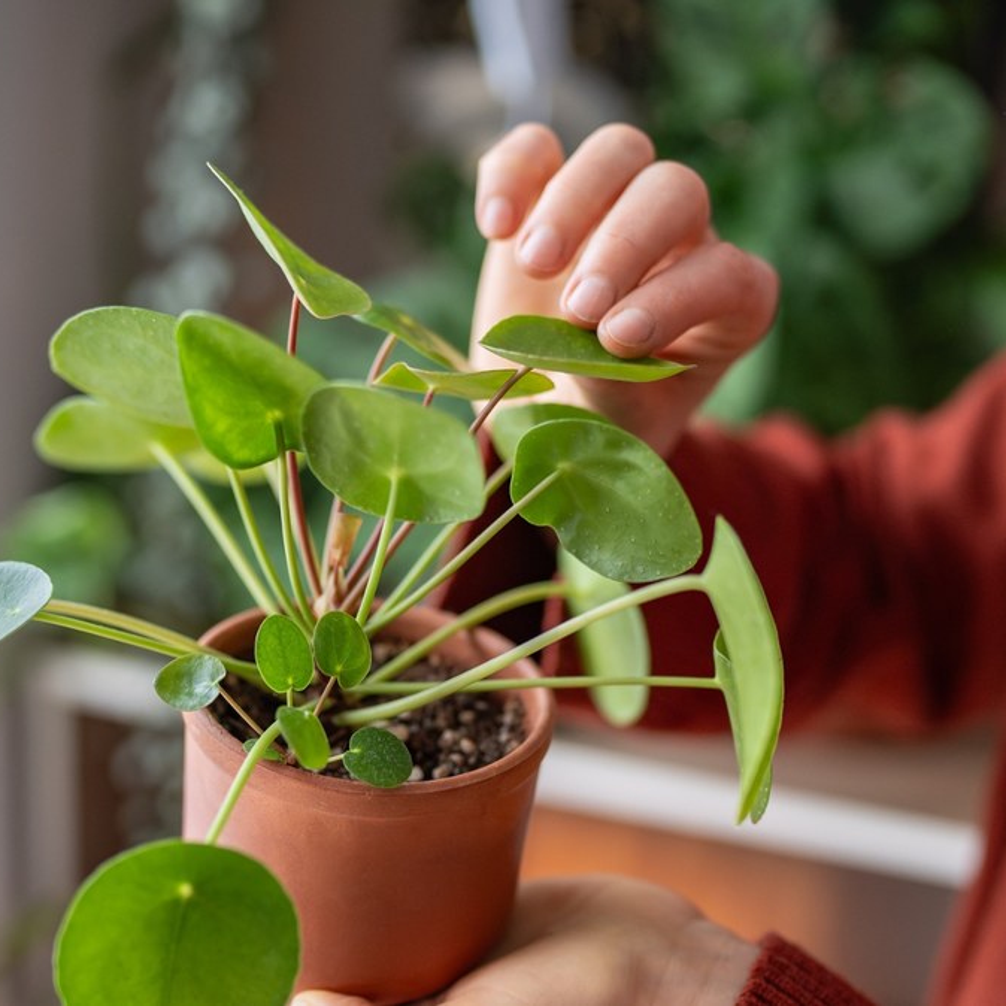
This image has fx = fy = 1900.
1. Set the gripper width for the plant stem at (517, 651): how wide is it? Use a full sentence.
To fit around the plant stem at (517, 651), the fingers should spread 0.003 m.
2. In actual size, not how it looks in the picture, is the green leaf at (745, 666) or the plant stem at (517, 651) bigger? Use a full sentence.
When sizing up the green leaf at (745, 666) and the plant stem at (517, 651), the larger one is the plant stem.
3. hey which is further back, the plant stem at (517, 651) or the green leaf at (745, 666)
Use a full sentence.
From the camera's viewpoint, the farther of the plant stem at (517, 651) and the green leaf at (745, 666) is the plant stem.
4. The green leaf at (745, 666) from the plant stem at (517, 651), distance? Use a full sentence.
The distance from the green leaf at (745, 666) to the plant stem at (517, 651) is 0.079 m.
